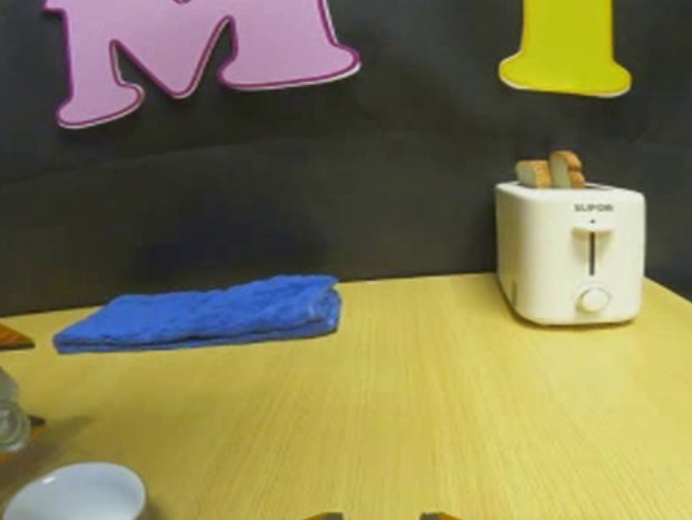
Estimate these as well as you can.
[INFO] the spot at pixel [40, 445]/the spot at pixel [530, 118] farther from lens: The spot at pixel [530, 118]
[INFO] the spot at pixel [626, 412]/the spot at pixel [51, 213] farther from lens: The spot at pixel [51, 213]
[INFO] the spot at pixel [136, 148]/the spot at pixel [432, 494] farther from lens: The spot at pixel [136, 148]
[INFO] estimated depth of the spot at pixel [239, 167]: 0.544 meters
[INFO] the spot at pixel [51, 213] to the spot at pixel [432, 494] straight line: 0.631 meters
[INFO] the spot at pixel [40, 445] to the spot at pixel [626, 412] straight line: 0.448 meters
